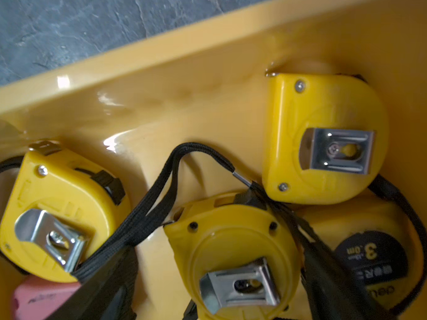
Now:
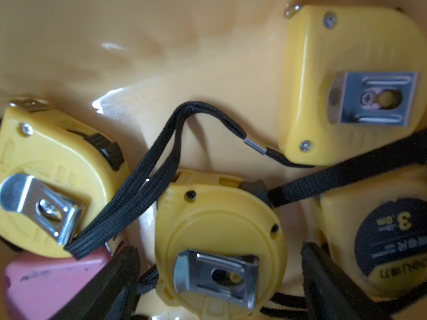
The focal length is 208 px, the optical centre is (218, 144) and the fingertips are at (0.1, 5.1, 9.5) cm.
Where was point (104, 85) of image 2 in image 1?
[110, 129]
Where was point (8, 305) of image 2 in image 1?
out of view
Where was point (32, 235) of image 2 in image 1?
[41, 262]
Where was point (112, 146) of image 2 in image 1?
[115, 182]
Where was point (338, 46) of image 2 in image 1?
[307, 107]
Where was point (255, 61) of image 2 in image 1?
[242, 108]
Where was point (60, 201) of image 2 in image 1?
[68, 232]
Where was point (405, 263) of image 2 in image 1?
[372, 289]
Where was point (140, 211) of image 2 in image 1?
[140, 239]
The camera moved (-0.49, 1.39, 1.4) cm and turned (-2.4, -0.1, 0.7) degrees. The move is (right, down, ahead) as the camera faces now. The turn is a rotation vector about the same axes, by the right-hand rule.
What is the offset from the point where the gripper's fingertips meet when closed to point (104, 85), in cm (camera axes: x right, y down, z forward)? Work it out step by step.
Match in image 1: (110, 129)
Lens distortion: small, but non-square pixels can throw off triangulation
Depth by eye ≈ 9.8 cm
Right of the camera ≈ -5.4 cm
Down from the camera ≈ -2.6 cm
Offset = (right, down, depth) - fingertips = (-5.4, -2.6, 9.8) - (0.1, 5.1, 9.5) = (-5.5, -7.7, 0.3) cm
Would the fingertips close on that exact spot? no
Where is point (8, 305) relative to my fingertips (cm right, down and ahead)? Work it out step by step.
Match in image 1: out of view, so can't triangulate
Depth by eye ≈ 10.3 cm
Right of the camera ≈ -10.5 cm
Down from the camera ≈ 7.5 cm
Offset = (right, down, depth) - fingertips = (-10.5, 7.5, 10.3) - (0.1, 5.1, 9.5) = (-10.6, 2.4, 0.8) cm
Would the fingertips close on that exact spot? no
